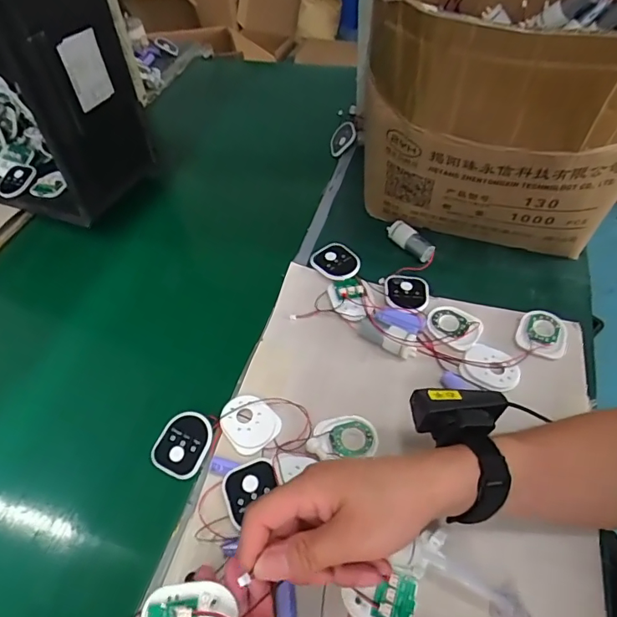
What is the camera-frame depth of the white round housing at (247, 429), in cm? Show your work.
Opposite edges: (230, 400), (268, 445)
Physical size parallel to the image plane ≈ 5.5 cm
Size in pixels = √((268 - 230)² + (445 - 400)²) = 59 px
Focal length ≈ 470 px
Distance from the camera = focal length · physical size / size in pixels = 470 · 5.5 / 59 = 43.8 cm
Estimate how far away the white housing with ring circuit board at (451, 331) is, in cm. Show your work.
Opposite edges: (427, 314), (478, 339)
Physical size parallel to the image plane ≈ 6.2 cm
Size in pixels = √((478 - 427)² + (339 - 314)²) = 57 px
Distance from the camera = focal length · physical size / size in pixels = 470 · 6.2 / 57 = 51.1 cm
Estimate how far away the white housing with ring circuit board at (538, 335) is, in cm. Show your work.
Opposite edges: (514, 335), (567, 335)
Physical size parallel to the image plane ≈ 5.7 cm
Size in pixels = 567 - 514 = 53 px
Distance from the camera = focal length · physical size / size in pixels = 470 · 5.7 / 53 = 50.5 cm
